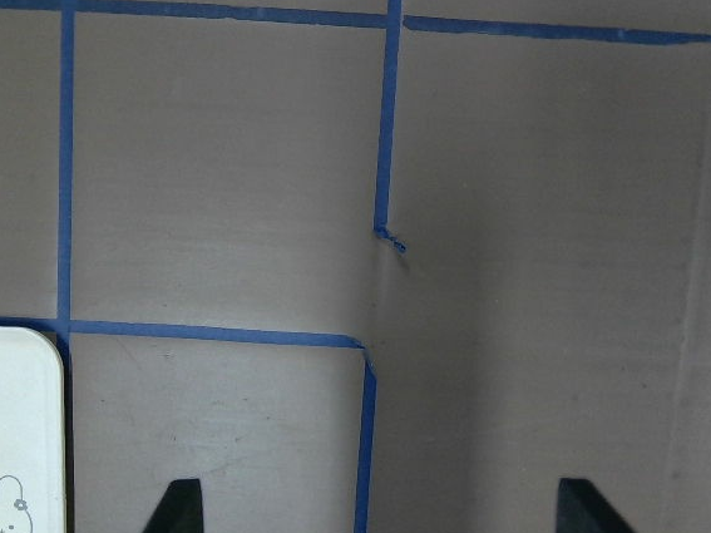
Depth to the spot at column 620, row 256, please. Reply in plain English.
The camera is 44.5 cm from the spot at column 620, row 256.
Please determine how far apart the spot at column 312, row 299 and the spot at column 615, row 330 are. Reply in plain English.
approx 23.4 cm
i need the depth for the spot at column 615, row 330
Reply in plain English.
Depth: 44.9 cm.
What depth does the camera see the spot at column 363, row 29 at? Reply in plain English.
That's 43.0 cm.
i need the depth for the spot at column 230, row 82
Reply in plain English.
Roughly 43.1 cm from the viewpoint.
